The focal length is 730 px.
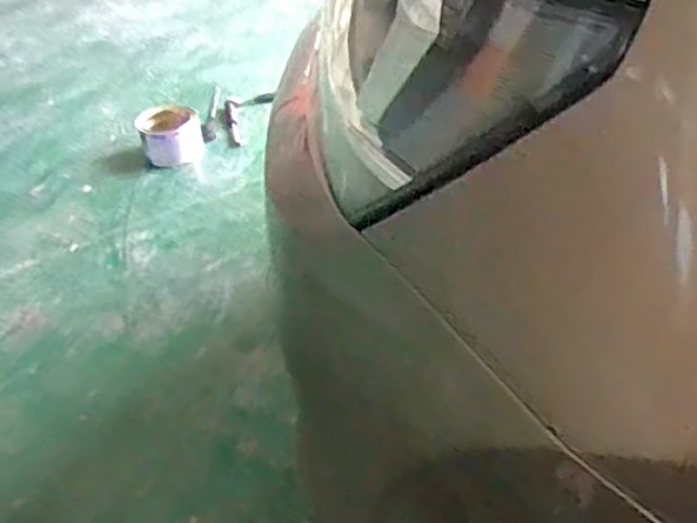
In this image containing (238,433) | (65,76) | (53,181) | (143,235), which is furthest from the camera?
(65,76)

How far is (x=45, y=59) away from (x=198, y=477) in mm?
1539

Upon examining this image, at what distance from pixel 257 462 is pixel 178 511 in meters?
0.126

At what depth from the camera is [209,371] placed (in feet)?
3.942

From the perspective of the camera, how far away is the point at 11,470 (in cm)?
105.9

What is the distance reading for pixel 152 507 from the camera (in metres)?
1.022

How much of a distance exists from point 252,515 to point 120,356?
16.21 inches

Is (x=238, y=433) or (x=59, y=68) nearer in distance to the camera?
(x=238, y=433)

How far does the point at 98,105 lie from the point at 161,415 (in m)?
1.144

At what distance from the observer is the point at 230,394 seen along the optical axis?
120.7 cm

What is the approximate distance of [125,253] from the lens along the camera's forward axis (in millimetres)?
1421

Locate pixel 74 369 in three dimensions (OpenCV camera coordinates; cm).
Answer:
(-46.0, 18.2, 122.5)

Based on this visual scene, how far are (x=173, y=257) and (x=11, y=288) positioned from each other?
282mm

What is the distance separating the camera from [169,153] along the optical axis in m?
1.655

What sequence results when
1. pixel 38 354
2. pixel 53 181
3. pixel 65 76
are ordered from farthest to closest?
1. pixel 65 76
2. pixel 53 181
3. pixel 38 354

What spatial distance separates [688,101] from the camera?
1.953 feet

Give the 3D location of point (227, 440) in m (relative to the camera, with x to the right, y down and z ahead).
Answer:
(-0.182, 0.268, 1.095)

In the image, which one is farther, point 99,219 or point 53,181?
point 53,181

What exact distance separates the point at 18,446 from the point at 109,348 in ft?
0.734

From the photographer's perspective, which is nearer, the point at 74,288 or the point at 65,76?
the point at 74,288

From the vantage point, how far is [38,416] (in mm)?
1143

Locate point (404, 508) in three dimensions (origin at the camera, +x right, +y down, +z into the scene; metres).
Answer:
(0.069, 0.301, 0.889)

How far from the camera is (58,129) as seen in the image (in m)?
1.882
